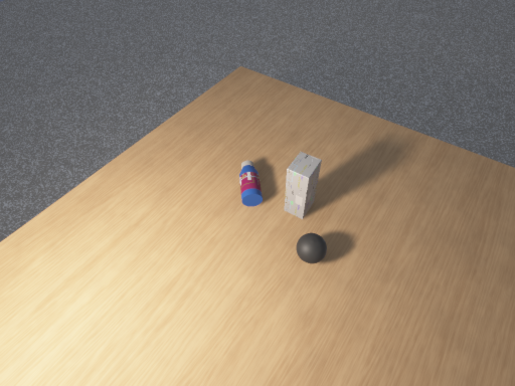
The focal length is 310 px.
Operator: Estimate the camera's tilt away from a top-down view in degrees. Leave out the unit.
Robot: 38
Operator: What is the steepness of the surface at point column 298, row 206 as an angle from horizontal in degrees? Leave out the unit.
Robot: 90
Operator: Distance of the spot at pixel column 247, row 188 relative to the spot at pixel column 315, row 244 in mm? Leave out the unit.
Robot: 188
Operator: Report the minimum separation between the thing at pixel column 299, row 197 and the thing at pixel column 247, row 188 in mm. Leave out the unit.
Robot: 48
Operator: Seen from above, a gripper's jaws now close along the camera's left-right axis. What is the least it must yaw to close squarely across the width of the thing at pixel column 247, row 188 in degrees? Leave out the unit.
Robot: 5
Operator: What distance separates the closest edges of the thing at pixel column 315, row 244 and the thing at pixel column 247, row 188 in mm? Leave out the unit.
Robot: 122
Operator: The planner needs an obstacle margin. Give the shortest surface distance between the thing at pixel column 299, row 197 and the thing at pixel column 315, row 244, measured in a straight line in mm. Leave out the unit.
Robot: 54
